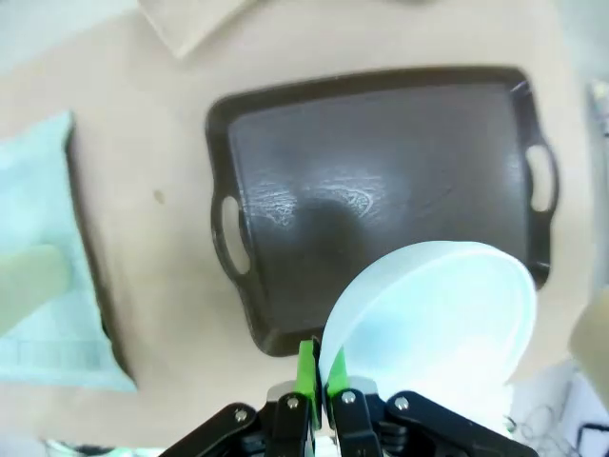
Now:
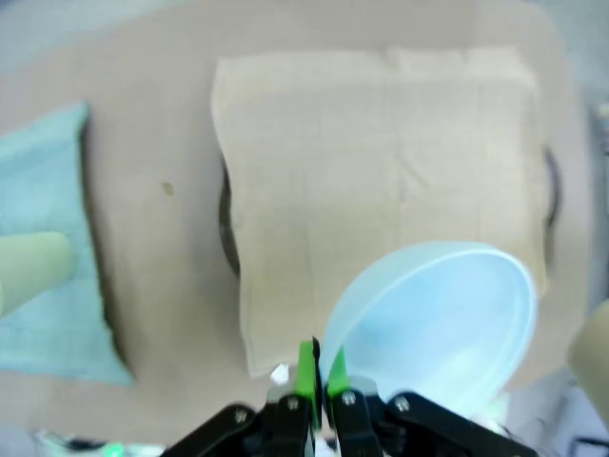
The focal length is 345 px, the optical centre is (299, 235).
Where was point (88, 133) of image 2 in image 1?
[74, 144]
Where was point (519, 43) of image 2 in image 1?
[514, 30]
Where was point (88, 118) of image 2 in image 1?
[74, 128]
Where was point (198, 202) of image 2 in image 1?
[190, 208]
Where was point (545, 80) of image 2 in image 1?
[542, 68]
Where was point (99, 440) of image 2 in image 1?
[107, 445]
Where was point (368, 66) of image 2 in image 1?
[359, 60]
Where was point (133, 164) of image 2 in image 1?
[122, 172]
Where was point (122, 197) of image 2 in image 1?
[113, 207]
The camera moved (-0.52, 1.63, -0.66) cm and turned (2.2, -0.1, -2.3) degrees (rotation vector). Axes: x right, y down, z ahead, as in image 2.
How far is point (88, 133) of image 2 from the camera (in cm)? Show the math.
In image 1: (74, 144)
Lens distortion: too large to triangulate
Depth: about 33.4 cm
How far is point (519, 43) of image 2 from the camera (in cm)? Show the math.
In image 1: (514, 30)
Lens distortion: too large to triangulate
Depth: about 33.8 cm
